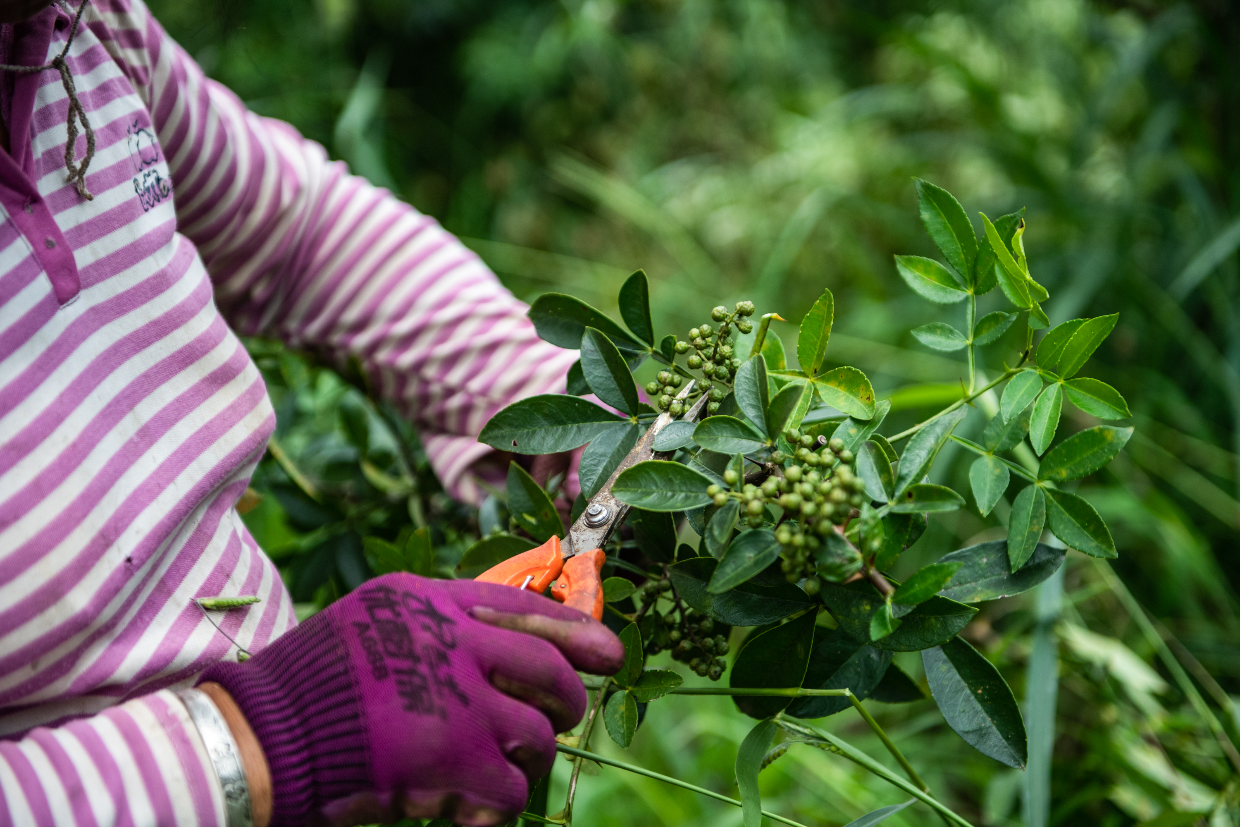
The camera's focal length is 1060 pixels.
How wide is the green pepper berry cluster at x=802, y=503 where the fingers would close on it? about 6.2 cm
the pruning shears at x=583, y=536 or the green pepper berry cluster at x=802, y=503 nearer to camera the green pepper berry cluster
